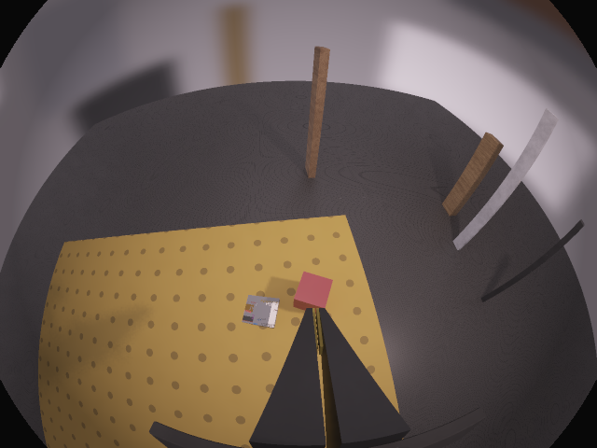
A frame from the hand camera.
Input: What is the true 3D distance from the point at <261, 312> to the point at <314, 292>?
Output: ~9 centimeters
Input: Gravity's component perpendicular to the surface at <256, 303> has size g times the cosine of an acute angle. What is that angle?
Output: ~13°
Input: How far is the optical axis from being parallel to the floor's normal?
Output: ~37°
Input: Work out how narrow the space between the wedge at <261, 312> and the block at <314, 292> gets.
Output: ~2 centimeters
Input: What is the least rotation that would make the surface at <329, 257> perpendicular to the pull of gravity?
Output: ~0°
